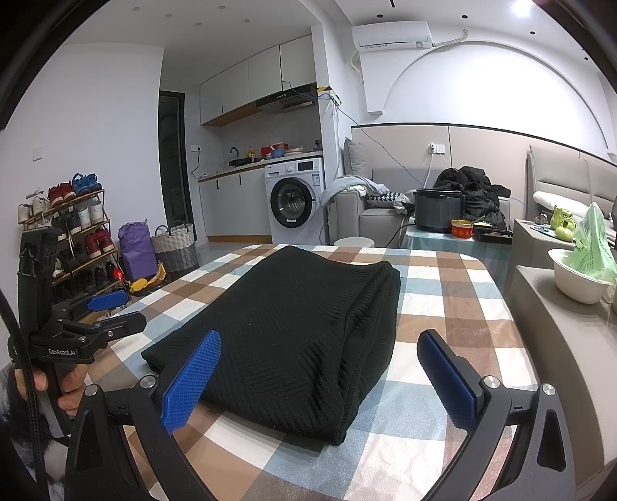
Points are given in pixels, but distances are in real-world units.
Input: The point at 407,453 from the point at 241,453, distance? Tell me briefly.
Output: About 0.4 ft apart.
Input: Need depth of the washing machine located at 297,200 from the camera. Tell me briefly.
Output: 7.7 ft.
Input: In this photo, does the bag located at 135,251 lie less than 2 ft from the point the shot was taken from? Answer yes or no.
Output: No
